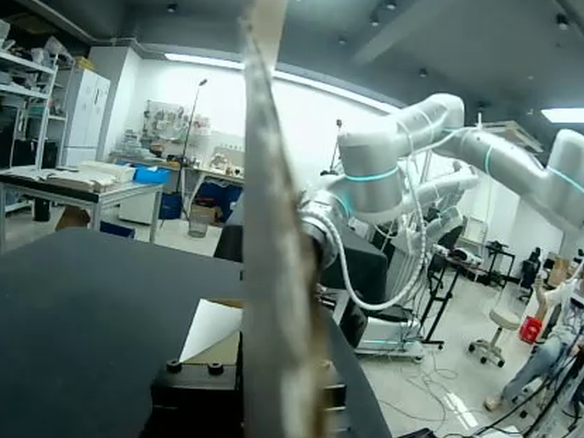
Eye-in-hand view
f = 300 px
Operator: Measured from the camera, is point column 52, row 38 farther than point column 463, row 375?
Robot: Yes.
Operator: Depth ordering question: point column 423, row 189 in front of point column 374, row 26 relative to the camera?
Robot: Yes.
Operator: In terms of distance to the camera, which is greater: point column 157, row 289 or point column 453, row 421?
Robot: Point column 453, row 421.
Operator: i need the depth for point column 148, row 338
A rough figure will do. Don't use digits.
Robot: One foot.
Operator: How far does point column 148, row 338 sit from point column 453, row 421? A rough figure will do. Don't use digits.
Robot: Six feet.
